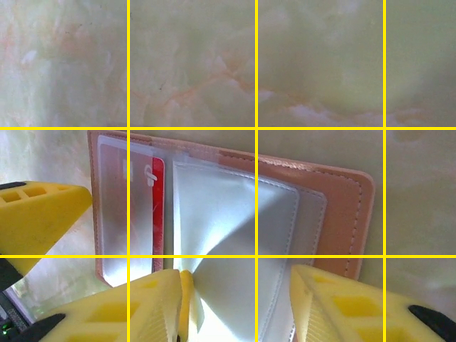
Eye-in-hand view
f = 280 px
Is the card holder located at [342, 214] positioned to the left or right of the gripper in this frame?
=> Right, no doubt.
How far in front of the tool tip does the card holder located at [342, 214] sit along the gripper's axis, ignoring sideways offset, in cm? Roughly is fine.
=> About 1 cm, forward only.
